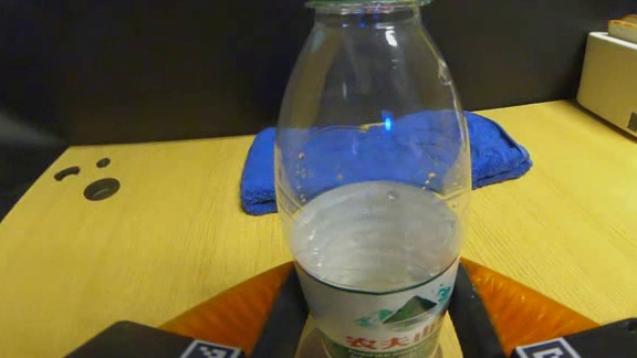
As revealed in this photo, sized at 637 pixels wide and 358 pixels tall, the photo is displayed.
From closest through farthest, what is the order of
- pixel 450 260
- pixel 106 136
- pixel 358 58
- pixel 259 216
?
1. pixel 358 58
2. pixel 450 260
3. pixel 259 216
4. pixel 106 136

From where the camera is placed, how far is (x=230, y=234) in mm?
317

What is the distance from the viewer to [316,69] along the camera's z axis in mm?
89

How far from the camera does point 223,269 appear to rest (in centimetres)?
28.2

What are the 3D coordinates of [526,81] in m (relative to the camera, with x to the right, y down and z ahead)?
(0.304, -0.152, 0.432)

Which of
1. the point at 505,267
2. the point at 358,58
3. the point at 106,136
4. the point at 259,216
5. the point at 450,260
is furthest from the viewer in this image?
the point at 106,136

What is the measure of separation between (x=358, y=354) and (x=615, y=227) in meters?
0.292

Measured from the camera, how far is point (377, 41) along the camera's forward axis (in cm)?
8.3

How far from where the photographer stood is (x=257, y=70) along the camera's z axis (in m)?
0.399

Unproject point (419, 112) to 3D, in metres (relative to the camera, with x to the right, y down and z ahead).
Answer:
(0.027, -0.020, 0.089)

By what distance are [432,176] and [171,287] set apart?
251 millimetres

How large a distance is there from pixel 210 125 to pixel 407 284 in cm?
40.2

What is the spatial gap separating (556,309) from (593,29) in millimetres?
552

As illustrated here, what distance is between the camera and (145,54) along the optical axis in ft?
1.195

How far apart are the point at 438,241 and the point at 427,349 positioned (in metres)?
0.082

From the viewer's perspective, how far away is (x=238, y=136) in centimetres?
46.7

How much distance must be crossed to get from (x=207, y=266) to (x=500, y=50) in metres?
0.447

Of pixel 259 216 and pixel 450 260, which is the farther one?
pixel 259 216

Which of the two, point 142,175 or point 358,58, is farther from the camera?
point 142,175

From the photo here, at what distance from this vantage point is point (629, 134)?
38.9 cm

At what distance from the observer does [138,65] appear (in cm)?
37.4

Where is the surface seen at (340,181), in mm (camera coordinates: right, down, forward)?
(6, 1, 96)

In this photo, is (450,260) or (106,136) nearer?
(450,260)
